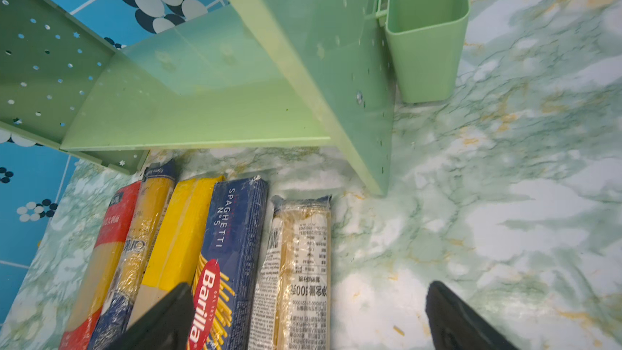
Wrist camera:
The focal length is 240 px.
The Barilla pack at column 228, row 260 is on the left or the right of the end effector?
left
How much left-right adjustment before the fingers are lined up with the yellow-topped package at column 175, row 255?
left by 0.162 m
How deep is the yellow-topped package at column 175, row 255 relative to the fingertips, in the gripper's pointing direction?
0.162 m
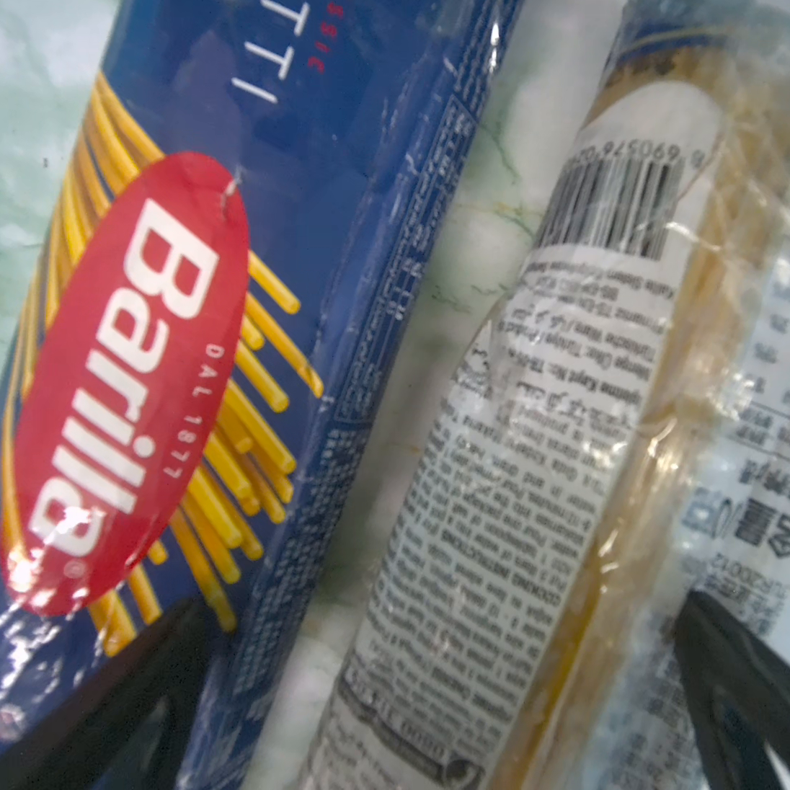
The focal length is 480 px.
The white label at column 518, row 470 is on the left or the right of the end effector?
right
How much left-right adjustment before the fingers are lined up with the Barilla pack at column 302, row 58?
left by 0.023 m
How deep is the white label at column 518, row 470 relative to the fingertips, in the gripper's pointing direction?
0.009 m
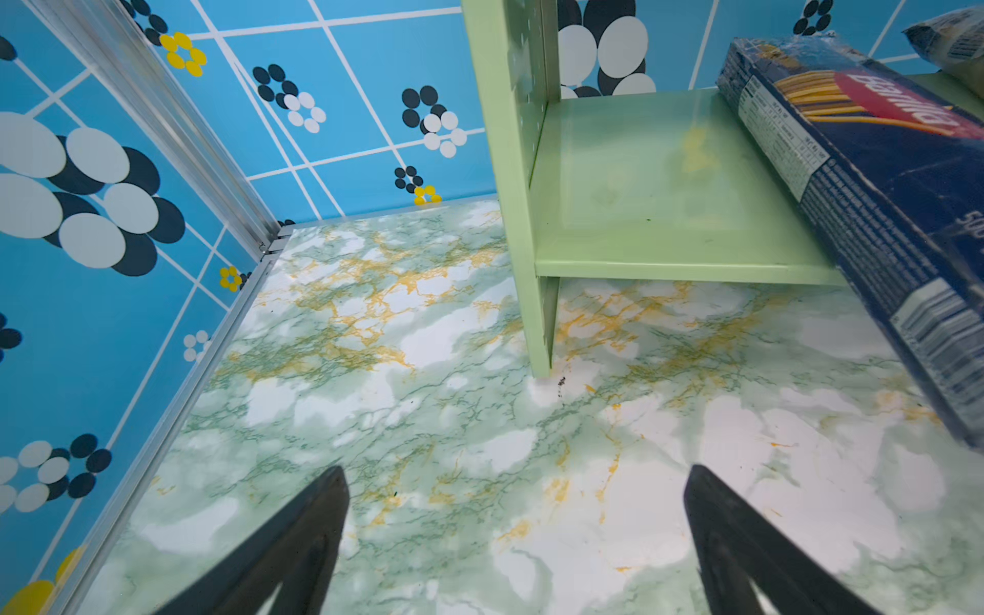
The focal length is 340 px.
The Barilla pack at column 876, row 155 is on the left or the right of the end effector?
right
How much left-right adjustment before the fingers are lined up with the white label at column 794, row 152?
right by 0.146 m
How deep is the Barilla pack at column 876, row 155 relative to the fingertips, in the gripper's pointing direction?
0.085 m
